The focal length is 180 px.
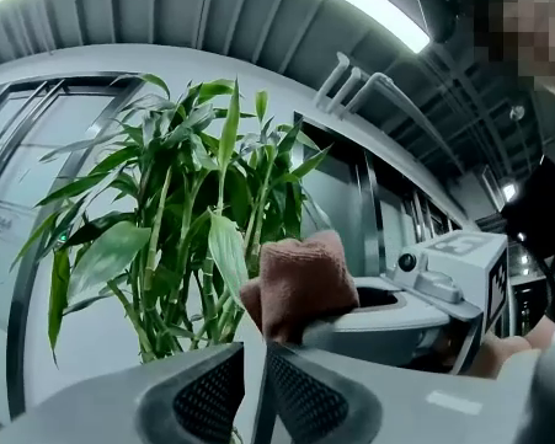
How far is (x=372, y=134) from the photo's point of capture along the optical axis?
191.0 cm

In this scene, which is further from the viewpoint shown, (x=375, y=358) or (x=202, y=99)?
(x=202, y=99)

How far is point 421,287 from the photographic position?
0.126 meters

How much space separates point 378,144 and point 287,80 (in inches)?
44.22

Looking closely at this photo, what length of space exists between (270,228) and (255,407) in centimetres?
79.4

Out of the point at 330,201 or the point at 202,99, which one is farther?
the point at 330,201

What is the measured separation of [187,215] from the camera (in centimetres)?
29.7

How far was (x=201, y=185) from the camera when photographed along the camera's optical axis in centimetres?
35.8

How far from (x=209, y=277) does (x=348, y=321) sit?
0.235 meters

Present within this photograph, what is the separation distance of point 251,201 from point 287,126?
0.994ft

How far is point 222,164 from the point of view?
323 millimetres

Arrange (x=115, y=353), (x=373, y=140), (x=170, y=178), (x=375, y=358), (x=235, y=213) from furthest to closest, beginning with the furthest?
(x=373, y=140)
(x=115, y=353)
(x=235, y=213)
(x=170, y=178)
(x=375, y=358)

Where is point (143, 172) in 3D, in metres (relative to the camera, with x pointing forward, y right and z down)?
(0.243, -0.202, -0.083)

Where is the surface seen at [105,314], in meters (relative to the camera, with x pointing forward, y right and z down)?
(0.493, -0.682, 0.346)

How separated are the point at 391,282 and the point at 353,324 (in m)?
0.099

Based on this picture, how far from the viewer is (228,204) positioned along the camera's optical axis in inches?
14.64

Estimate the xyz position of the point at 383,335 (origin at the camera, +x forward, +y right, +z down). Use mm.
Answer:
(82, 58, 58)

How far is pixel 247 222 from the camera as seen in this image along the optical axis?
1.255 ft

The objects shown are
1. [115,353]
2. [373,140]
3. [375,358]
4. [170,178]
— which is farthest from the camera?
[373,140]

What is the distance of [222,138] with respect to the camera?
315 millimetres

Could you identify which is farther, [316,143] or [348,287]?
[316,143]

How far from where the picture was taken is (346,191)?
1422mm

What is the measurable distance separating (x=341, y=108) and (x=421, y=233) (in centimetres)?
144.3
